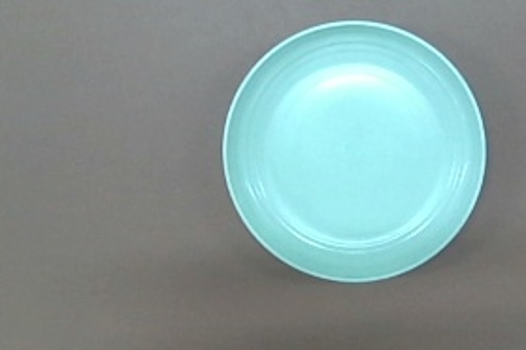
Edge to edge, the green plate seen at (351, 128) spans 0.196 metres.
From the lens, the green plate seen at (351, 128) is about 0.567 metres away.
